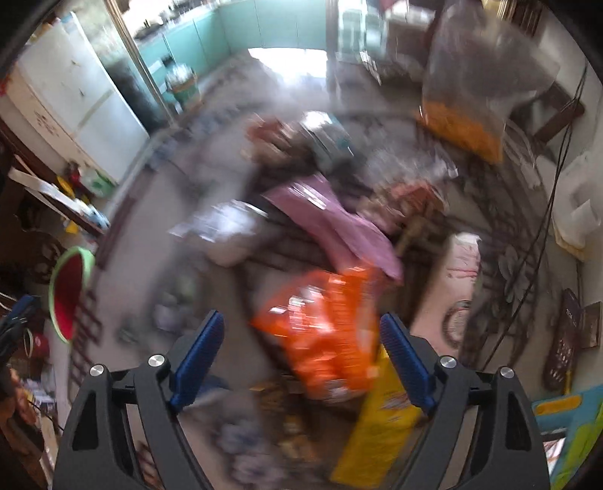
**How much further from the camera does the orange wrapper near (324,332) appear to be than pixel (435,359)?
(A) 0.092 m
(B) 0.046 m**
A

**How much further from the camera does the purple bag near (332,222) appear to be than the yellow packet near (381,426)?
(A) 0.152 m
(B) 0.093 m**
B

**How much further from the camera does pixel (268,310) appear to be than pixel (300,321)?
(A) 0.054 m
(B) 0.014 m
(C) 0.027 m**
C

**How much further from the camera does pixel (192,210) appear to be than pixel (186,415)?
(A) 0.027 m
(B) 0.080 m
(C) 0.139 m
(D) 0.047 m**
B

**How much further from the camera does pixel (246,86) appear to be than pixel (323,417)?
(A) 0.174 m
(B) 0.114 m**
A

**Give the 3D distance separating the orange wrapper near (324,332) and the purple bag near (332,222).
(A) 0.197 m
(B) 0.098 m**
B

